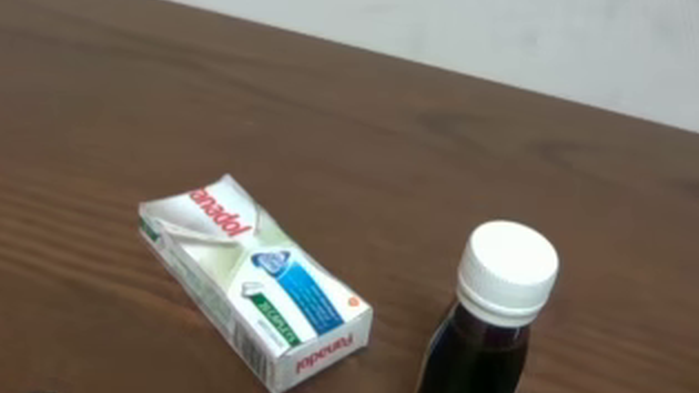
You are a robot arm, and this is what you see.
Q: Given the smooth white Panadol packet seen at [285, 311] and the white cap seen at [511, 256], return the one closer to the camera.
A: The nearer one is the white cap.
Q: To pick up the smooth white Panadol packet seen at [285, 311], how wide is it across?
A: I'd put it at 49 mm.
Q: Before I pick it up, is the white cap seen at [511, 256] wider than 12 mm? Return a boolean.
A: true
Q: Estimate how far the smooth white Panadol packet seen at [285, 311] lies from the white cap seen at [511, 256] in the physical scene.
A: It comes to 114 mm.
